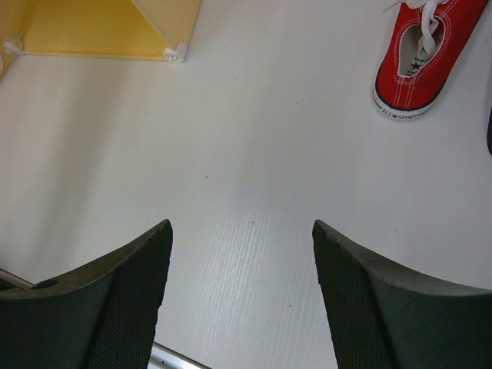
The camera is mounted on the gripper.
> to reach the red sneaker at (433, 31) do the jaws go right?
(A) No
(B) Yes
B
> depth from camera for the red sneaker
(A) 29 cm
(B) 17 cm
(C) 10 cm
A
